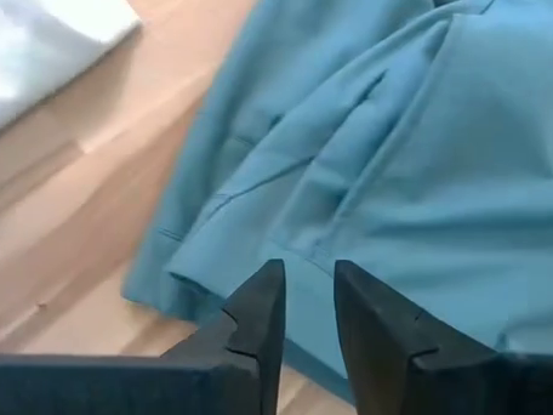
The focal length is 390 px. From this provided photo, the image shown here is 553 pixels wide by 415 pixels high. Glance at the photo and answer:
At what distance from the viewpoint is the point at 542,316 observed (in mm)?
198

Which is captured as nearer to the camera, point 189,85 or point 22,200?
point 22,200

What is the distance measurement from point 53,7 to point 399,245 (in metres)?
0.20

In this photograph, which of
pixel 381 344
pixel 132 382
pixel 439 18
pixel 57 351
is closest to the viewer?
pixel 132 382

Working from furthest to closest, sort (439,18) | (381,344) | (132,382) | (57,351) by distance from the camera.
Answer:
1. (439,18)
2. (57,351)
3. (381,344)
4. (132,382)

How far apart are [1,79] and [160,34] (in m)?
0.09

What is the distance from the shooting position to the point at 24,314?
18.3cm

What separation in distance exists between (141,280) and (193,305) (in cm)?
2.9

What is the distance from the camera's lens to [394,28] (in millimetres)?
236

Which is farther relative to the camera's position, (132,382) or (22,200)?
(22,200)

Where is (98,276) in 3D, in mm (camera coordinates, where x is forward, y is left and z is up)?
(196, 89, -34)

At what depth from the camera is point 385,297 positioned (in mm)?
80

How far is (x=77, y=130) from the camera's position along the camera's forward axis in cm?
20.1

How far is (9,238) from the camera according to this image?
7.29 inches

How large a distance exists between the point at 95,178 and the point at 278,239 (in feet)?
0.33

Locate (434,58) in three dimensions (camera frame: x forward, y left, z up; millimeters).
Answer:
(213, -86, 81)

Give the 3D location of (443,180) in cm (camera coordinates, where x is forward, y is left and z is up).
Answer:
(21.1, -9.0, 1.5)

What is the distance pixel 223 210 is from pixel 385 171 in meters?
0.09

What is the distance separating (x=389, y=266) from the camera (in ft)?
0.67

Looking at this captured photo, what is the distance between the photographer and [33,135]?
194mm

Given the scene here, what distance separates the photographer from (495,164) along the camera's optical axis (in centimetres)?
21.2

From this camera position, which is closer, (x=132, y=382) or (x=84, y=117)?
(x=132, y=382)

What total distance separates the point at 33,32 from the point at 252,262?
0.14 meters
